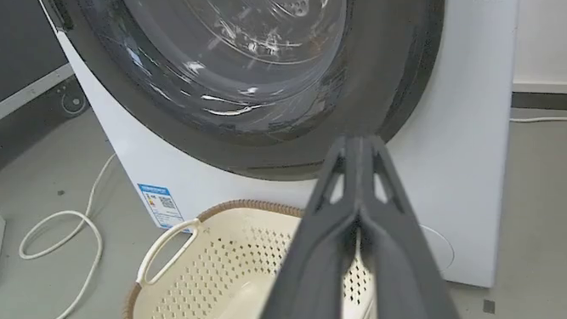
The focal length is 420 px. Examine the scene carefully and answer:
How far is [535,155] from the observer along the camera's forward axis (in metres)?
0.805

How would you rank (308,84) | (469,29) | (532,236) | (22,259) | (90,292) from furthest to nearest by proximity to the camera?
1. (22,259)
2. (90,292)
3. (532,236)
4. (308,84)
5. (469,29)

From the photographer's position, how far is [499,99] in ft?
1.291

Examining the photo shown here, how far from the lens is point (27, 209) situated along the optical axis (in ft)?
3.542

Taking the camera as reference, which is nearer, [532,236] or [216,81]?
[216,81]

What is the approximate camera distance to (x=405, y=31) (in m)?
0.350

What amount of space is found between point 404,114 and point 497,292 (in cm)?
37.9

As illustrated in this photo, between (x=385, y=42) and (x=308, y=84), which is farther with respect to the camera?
(x=308, y=84)

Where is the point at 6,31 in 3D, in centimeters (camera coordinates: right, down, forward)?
(-72.8, -34.2, 117.3)

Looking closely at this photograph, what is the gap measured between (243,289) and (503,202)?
0.490 meters

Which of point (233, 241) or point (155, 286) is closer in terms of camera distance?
point (155, 286)

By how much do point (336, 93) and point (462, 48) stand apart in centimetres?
13.8

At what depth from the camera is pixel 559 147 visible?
802 mm

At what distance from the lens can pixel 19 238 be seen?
0.995 meters

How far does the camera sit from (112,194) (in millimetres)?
1047

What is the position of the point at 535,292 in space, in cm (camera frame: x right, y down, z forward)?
(37.5, 20.1, 58.7)

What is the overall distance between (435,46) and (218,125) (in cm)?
30.2

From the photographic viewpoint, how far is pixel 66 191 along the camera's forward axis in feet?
3.623

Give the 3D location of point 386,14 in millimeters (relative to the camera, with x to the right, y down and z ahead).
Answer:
(91, -130, 356)

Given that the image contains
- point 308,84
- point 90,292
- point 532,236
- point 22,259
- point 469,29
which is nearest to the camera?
point 469,29

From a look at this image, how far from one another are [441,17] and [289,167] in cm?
26.7

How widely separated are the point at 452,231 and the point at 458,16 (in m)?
0.295

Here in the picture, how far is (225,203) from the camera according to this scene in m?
0.666
